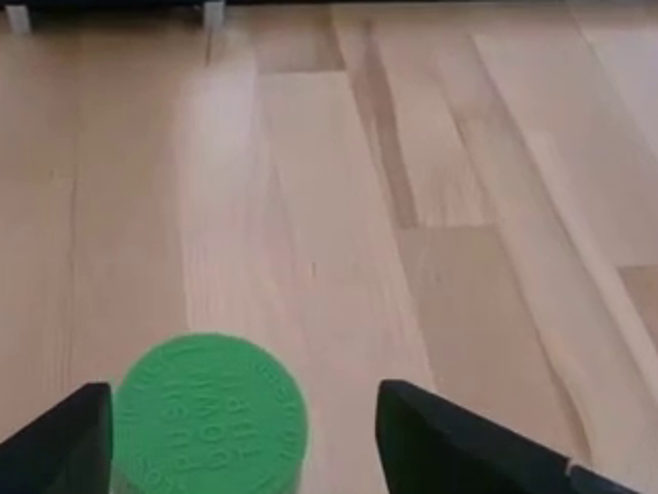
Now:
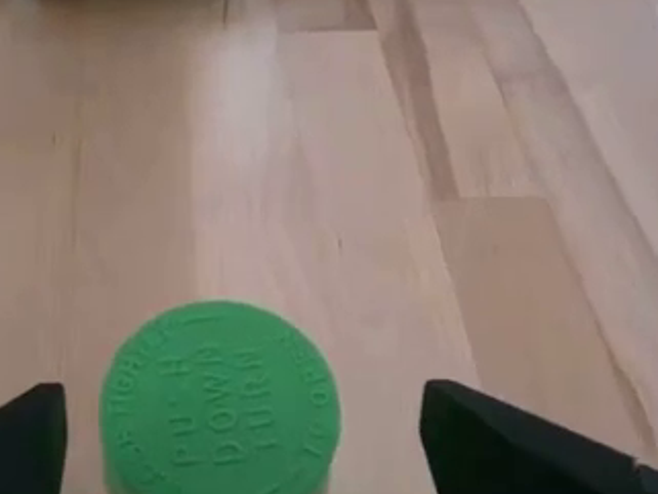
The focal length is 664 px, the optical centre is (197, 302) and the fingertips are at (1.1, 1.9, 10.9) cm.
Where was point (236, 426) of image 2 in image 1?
[224, 437]
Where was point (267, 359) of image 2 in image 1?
[246, 381]
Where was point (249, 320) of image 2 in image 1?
[230, 349]
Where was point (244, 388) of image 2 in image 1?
[229, 405]
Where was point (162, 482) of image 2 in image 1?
[166, 486]
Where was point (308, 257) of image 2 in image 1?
[284, 281]
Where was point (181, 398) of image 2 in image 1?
[178, 416]
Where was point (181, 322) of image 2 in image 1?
[175, 353]
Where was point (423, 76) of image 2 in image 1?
[388, 114]
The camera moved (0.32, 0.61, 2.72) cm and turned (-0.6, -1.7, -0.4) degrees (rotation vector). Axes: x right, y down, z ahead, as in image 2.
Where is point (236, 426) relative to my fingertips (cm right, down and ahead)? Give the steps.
Same point in image 1: (224, 437)
Lens distortion: small
Corrected for the turn = (224, 437) rotated by (0.6, 1.7, 0.4) degrees = (243, 430)
Shift in x = 243 − 236 = 7 px, too small to triangulate
Estimated depth ≈ 12.3 cm
Right of the camera = (x − centre x) × depth / focal length = (236 − 197) × 12.3 / 664 = 0.7 cm
Down from the camera = (y − centre y) × depth / focal length = (426 − 302) × 12.3 / 664 = 2.3 cm
From the fingertips = (right, down, depth) − fingertips = (0.7, 2.3, 12.3) − (1.1, 1.9, 10.9) = (-0.4, 0.4, 1.4) cm
Between the fingers? maybe
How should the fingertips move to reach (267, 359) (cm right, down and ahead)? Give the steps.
Same point in image 1: (246, 381)
Lens distortion: small
Corrected for the turn = (246, 381) rotated by (0.6, 1.7, 0.4) degrees = (265, 375)
Shift in y = 375 − 359 = 16 px
Pixels from centre = 375 − 302 = 73 px
Depth = (focal length × move down − pixels from centre × move ahead) / shift = (664 × 0.61 − 73 × 2.72) / 16 = (405.04 − 198.56) / 16 = 206.48 / 16 = 12.9 cm
Right of the camera = (x − centre x) × depth / focal length = (267 − 197) × 12.9 / 664 = 1.4 cm
Down from the camera = (y − centre y) × depth / focal length = (359 − 302) × 12.9 / 664 = 1.1 cm
From the fingertips = (right, down, depth) − fingertips = (1.4, 1.1, 12.9) − (1.1, 1.9, 10.9) = (0.3, -0.8, 2.0) cm
Between the fingers? no
